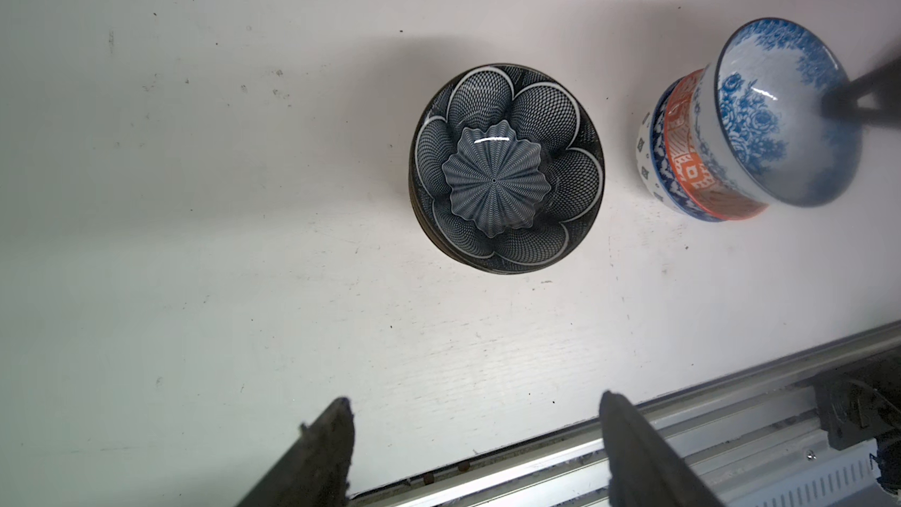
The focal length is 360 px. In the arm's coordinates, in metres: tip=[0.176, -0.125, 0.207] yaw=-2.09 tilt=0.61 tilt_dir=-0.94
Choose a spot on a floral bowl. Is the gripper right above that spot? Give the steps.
Floral bowl: at (508, 169)
Where the gripper would land: (413, 296)
Error right in the image ≈ 0.058 m
Error up in the image ≈ 0.087 m
Image right, in the arm's axes = (cos(yaw), sin(yaw)) = (cos(-2.09), sin(-2.09)) = (-0.496, -0.868)
Image up, in the arm's axes = (-sin(yaw), cos(yaw)) = (0.868, -0.496)
Move = error right × image right + error up × image up = 0.058 × (-0.496, -0.868) + 0.087 × (0.868, -0.496) = (0.047, -0.093) m
Target = tip + move = (0.176, -0.125) + (0.047, -0.093) = (0.223, -0.218) m
Distance to move = √(0.047² + (-0.093)²) = 0.104 m
Lined up (within 0.02 m)? 0.104 ≥ 0.02, so no
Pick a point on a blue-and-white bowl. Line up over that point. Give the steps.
Blue-and-white bowl: at (778, 152)
Where the gripper would land: (413, 296)
Error right in the image ≈ 0.255 m
Error up in the image ≈ 0.102 m
Image right, in the arm's axes = (cos(yaw), sin(yaw)) = (cos(-2.09), sin(-2.09)) = (-0.496, -0.868)
Image up, in the arm's axes = (-sin(yaw), cos(yaw)) = (0.868, -0.496)
Move = error right × image right + error up × image up = 0.255 × (-0.496, -0.868) + 0.102 × (0.868, -0.496) = (-0.038, -0.272) m
Target = tip + move = (0.176, -0.125) + (-0.038, -0.272) = (0.138, -0.397) m
Distance to move = √((-0.038)² + (-0.272)²) = 0.275 m
Lined up before the move (within 0.02 m)? 0.275 ≥ 0.02, so no
